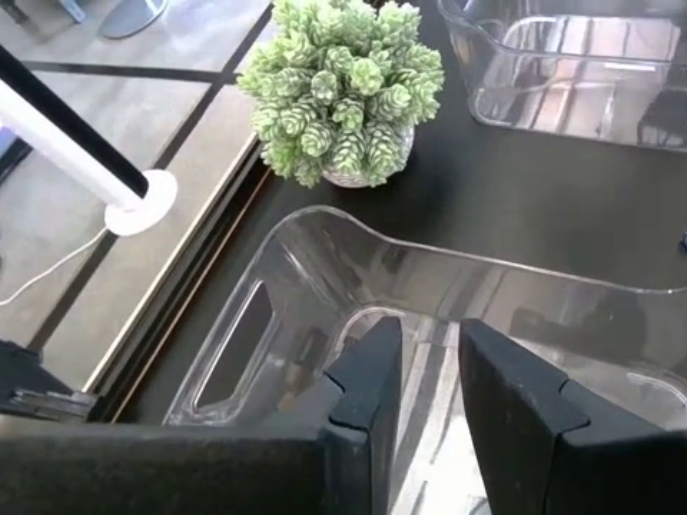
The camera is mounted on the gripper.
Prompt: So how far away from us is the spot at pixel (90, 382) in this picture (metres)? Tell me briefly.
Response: Around 0.376 m.

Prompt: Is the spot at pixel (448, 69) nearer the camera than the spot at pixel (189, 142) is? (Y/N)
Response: Y

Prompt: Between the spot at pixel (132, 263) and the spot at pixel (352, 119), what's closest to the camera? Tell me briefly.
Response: The spot at pixel (352, 119), I think.

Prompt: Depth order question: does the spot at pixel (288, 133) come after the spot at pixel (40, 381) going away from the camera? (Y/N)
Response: N

